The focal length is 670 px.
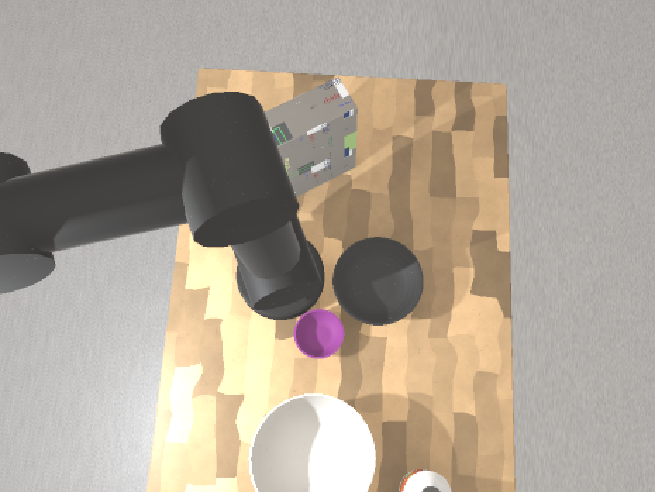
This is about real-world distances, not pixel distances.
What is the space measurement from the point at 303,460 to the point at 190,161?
1.895 feet

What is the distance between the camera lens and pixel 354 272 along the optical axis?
3.688 feet

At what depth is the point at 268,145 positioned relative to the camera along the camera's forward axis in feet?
2.190

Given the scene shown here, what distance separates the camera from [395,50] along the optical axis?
7.362ft

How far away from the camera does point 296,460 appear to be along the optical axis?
3.415 ft

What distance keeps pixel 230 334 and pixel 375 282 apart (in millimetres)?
254

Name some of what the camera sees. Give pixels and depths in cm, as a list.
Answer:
- bowl (312, 460): 104.0 cm
- box (316, 134): 99.2 cm

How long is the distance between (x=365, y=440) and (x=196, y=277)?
0.388m

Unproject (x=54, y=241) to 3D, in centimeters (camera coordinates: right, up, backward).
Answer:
(-27.7, 0.4, -70.0)

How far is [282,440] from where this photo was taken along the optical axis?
1044 mm

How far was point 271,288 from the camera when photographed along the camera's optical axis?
0.958m

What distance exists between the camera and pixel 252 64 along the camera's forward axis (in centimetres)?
224.0

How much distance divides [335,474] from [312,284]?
0.302m

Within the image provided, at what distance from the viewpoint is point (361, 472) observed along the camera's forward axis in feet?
3.302

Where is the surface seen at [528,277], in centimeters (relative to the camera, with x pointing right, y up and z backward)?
(61.3, -9.5, -200.4)
